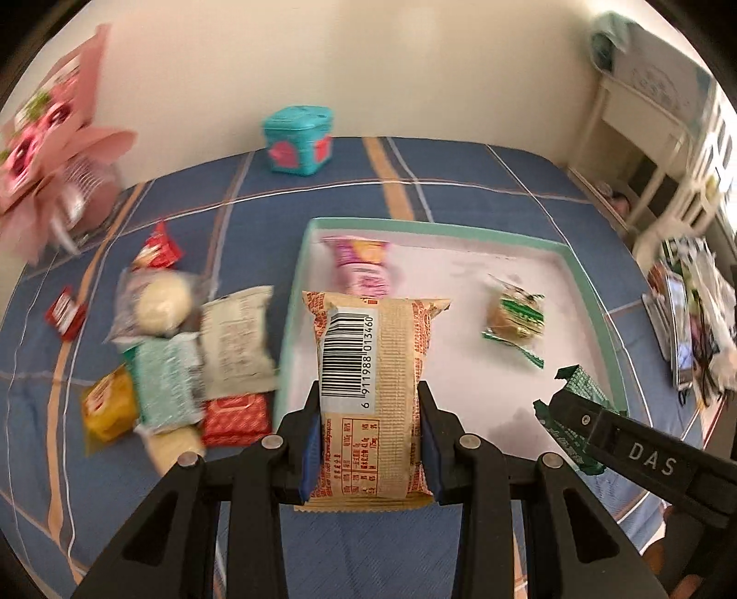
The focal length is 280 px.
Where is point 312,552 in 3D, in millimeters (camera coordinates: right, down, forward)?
(-37, 159, 140)

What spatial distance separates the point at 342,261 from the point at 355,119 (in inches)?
13.37

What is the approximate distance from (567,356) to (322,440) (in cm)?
24.7

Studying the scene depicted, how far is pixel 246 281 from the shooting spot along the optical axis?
0.249 m

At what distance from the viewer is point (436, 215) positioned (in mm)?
308

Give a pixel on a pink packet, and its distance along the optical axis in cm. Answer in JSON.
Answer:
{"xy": [362, 267], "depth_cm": 20.9}

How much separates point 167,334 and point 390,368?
197mm

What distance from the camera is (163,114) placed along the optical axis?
11.13 inches

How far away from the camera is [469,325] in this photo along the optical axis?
0.235 metres

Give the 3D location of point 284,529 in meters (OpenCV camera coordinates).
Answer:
(-0.056, 0.146, 0.148)

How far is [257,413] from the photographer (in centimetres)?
18.1

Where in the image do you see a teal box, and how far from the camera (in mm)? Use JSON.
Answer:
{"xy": [298, 138], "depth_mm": 293}

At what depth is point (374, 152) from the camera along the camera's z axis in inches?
15.29

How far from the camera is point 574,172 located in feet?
1.503

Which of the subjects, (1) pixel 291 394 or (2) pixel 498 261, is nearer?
(1) pixel 291 394

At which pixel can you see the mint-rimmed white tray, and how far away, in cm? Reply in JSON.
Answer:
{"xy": [295, 295], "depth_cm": 20.9}

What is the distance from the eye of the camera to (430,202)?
32.0 cm

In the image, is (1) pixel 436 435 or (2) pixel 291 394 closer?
(1) pixel 436 435

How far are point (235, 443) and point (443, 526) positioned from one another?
0.523ft

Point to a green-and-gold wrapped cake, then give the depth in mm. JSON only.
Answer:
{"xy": [515, 317], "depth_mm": 215}

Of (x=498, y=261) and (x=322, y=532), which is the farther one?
(x=498, y=261)

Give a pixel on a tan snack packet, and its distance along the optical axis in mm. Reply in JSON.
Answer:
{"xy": [376, 392], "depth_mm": 98}
